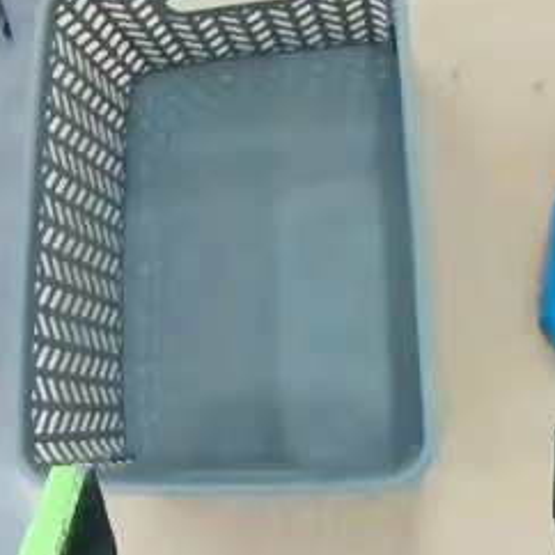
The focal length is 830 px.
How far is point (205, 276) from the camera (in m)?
0.546
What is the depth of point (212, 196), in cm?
56.0
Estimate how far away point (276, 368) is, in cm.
52.3
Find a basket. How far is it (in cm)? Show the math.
Pixel: (225, 333)
Edge pixels: (29, 229), (414, 208)
Size in pixels = sqrt((414 - 29)^2 + (229 - 208)^2) = 386 px
True size ≈ 24.1 cm
Depth = focal length * true size / size in pixels = 830 * 24.1 / 386 = 51.8 cm
